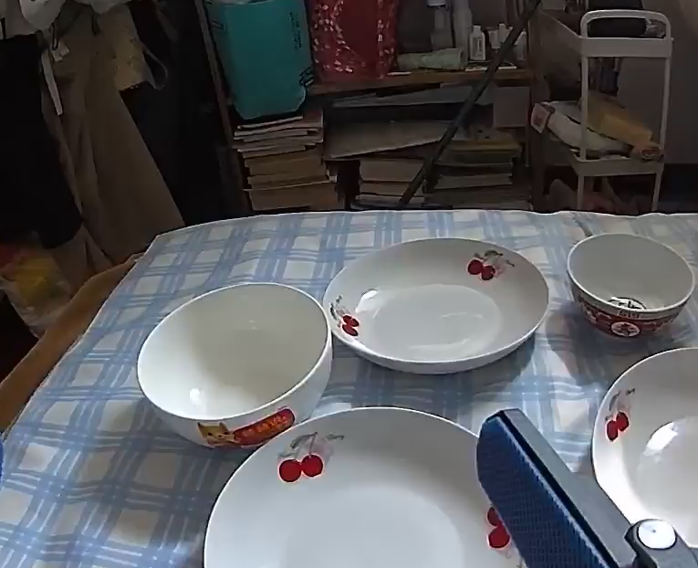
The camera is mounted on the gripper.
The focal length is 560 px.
**Question:** How much distance lies between the spot at (697,10) and the spot at (300,540), point to point? (Unit: centimeters) Tell me briefly.
**Answer:** Best guess: 114.5 cm.

**Question:** Camera distance of the spot at (474,72)? (Unit: centimeters) Tell me briefly.
**Answer:** 107.0 cm or so.

**Question:** In this picture, how far from the camera is the spot at (315,548)? (Unit: centimeters) Tell me briefly.
**Answer:** Looks like 30.8 cm.

**Question:** Does the spot at (697,10) sit beyond the 41 cm mark from the camera?
**Answer:** Yes.

